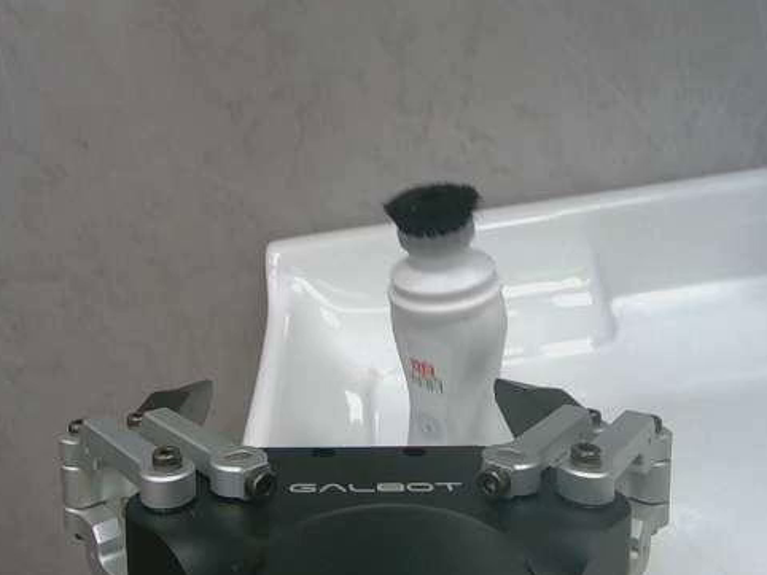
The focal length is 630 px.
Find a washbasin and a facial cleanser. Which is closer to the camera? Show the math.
Washbasin: at (702, 320), depth ≈ 37.3 cm
Facial cleanser: at (443, 338), depth ≈ 20.2 cm
Depths: 20.2 < 37.3
Answer: facial cleanser
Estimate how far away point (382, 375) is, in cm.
37.0
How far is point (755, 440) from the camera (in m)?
0.31
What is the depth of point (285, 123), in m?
0.40
